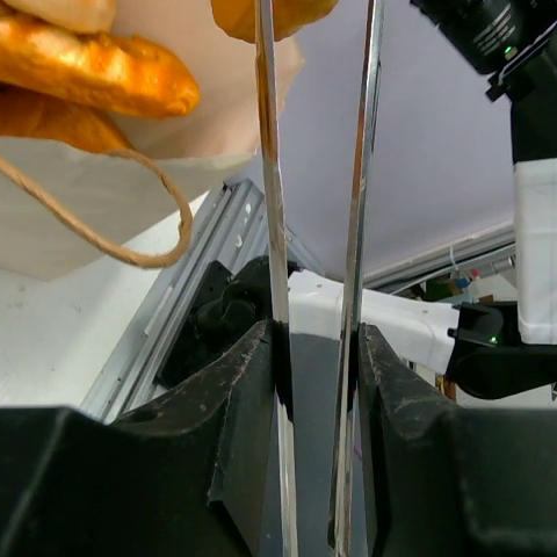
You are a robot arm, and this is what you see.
[request] In a straight line, how far is the bun at pixel (132, 76) from the fingertips?
(a) 0.235 m
(b) 0.356 m
[reply] a
[request] By how much, and which way, is the paper bag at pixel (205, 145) off to the side of the gripper?
(a) 0.089 m right
(b) 0.089 m left
[reply] b
[request] I need the approach-axis distance from the fingertips to the paper bag.
(a) 0.201 m
(b) 0.323 m
(c) 0.519 m
(d) 0.125 m
[reply] a
